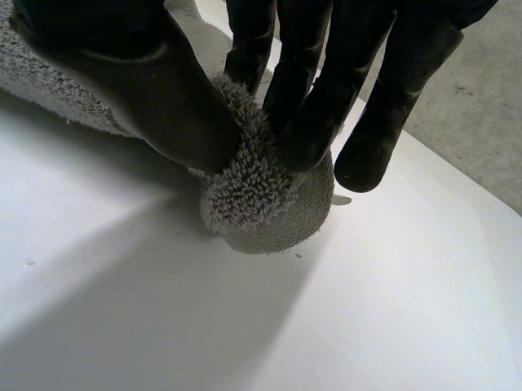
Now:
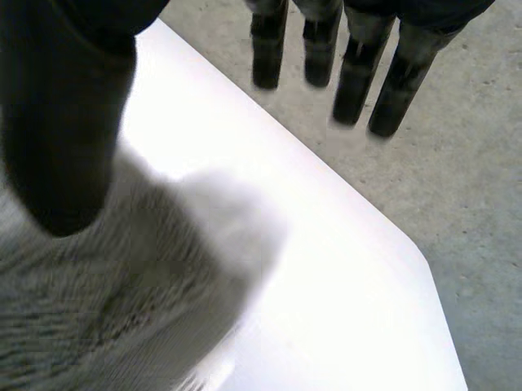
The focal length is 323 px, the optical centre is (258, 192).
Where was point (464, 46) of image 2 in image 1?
out of view
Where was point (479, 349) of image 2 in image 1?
out of view
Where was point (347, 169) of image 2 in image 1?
[443, 148]
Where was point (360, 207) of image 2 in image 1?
[459, 179]
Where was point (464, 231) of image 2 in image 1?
out of view
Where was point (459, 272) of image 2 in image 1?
out of view
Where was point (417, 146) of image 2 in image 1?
[515, 120]
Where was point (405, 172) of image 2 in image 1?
[503, 145]
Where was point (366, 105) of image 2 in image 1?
[461, 88]
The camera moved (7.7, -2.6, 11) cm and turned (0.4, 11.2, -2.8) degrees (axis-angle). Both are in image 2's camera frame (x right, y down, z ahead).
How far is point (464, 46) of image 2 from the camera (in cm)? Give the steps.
Same point in image 1: out of view, so can't triangulate
Estimated depth: about 43.0 cm
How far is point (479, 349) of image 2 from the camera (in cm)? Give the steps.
Same point in image 1: out of view, so can't triangulate
Estimated depth: about 57.5 cm
